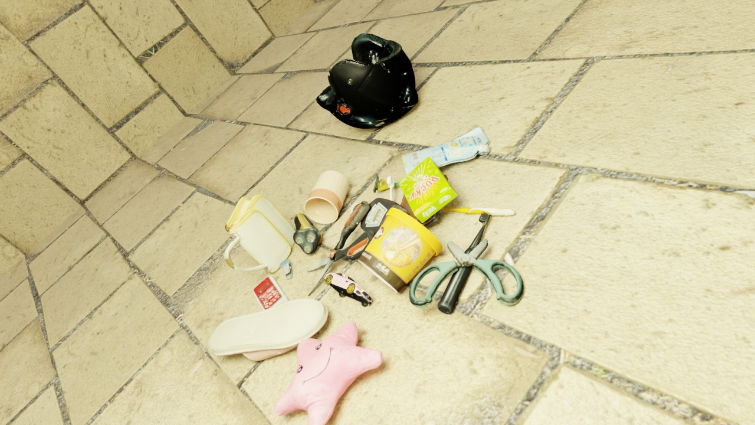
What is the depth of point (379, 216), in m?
1.105
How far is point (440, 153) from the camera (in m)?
1.155
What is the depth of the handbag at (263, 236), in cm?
121.6
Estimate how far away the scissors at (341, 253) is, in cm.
109.4
